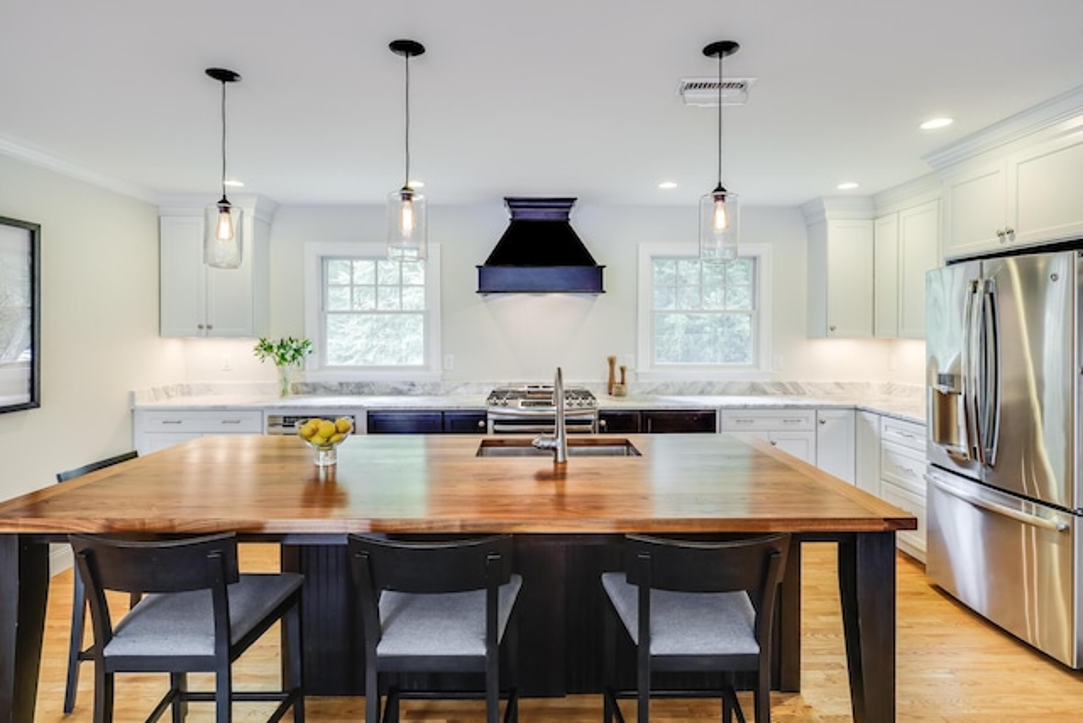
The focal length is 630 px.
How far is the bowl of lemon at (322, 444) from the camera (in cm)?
227.5
